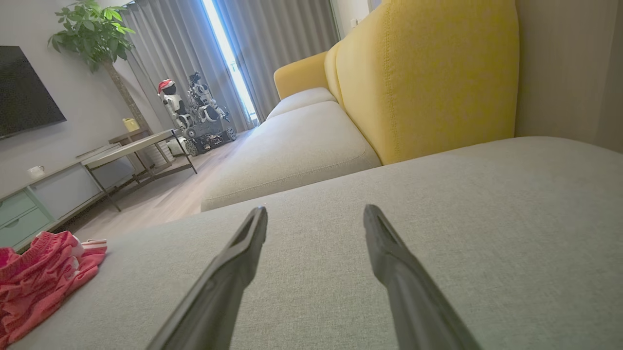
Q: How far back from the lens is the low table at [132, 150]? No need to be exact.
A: 2.0 meters.
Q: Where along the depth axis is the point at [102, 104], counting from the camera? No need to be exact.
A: 2.8 meters.
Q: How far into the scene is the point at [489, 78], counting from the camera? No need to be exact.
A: 0.5 meters.
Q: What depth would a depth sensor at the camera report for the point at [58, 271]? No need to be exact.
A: 0.4 meters.
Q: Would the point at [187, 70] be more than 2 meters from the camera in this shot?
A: Yep.
